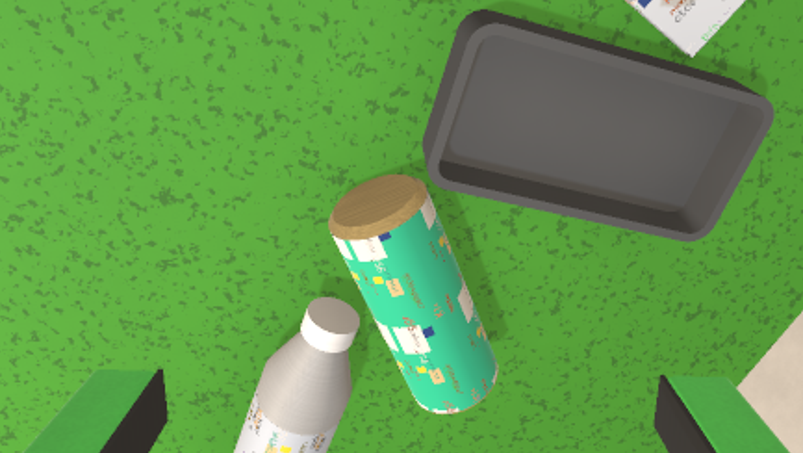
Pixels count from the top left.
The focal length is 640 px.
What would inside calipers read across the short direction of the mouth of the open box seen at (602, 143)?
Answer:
about 3 inches
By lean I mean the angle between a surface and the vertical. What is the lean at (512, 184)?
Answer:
about 2°
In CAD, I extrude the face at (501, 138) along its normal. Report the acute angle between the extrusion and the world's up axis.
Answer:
about 0°
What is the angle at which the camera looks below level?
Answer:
about 59°
